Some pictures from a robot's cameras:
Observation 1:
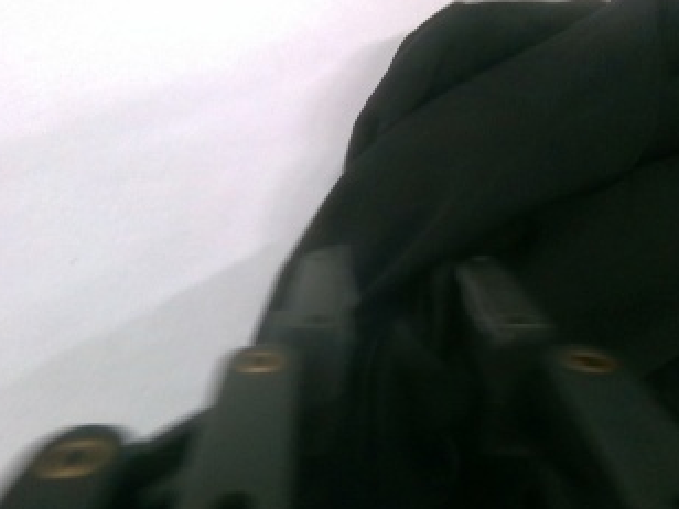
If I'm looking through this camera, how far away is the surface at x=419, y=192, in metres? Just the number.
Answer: 0.11
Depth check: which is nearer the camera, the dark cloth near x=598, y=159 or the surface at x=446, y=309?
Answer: surface at x=446, y=309
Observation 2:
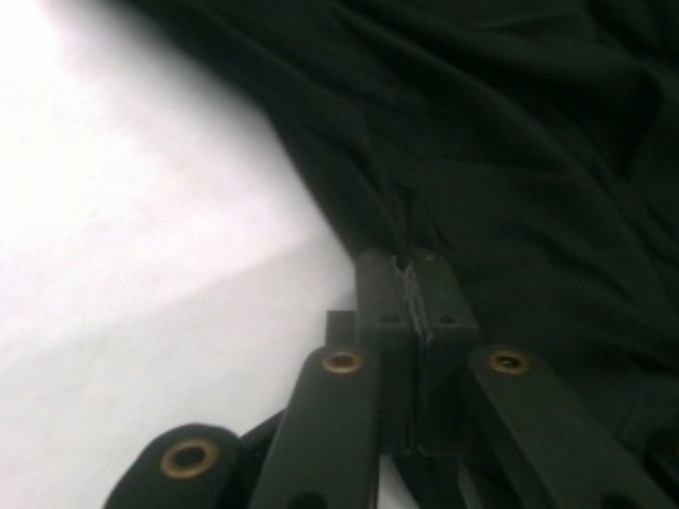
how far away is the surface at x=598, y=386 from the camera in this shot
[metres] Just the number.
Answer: 0.13
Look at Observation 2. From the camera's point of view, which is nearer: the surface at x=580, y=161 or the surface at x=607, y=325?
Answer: surface at x=607, y=325
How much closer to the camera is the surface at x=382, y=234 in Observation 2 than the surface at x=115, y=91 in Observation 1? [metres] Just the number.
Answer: 0.02
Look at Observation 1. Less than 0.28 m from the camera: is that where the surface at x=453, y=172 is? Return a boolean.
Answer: true
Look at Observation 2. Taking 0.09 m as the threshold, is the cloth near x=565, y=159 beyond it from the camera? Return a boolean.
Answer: true
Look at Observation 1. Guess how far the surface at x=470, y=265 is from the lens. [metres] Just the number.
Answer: 0.10
